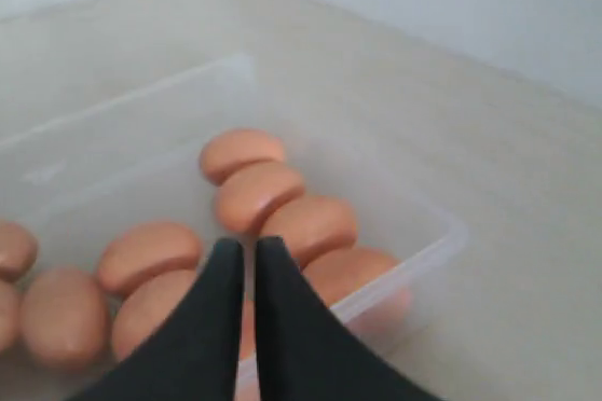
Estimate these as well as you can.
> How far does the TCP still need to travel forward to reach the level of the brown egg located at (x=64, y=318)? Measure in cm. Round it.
It's 11 cm.
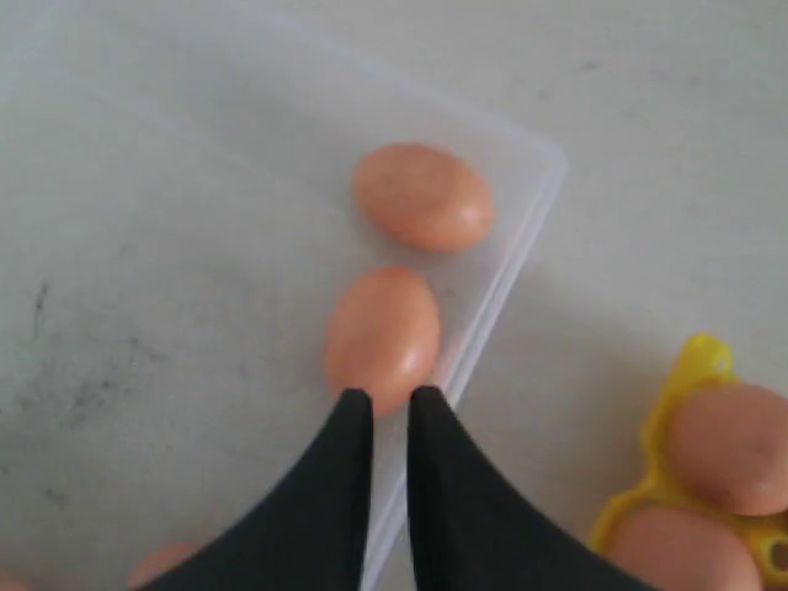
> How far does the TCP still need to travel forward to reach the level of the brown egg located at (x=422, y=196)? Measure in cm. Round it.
It's 11 cm.
